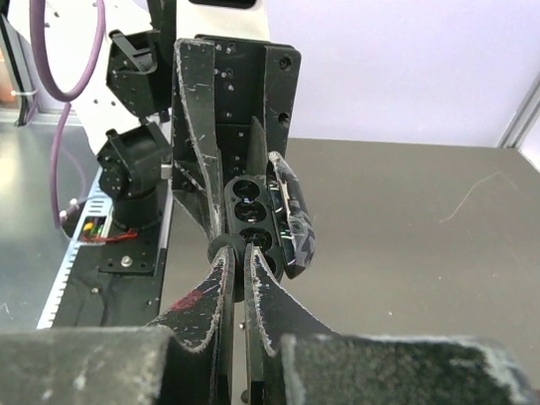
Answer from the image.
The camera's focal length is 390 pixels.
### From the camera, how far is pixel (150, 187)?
roughly 47.4 cm

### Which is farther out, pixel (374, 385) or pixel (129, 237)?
pixel (129, 237)

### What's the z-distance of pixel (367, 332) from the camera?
roughly 46.8 cm

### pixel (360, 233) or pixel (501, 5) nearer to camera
pixel (360, 233)

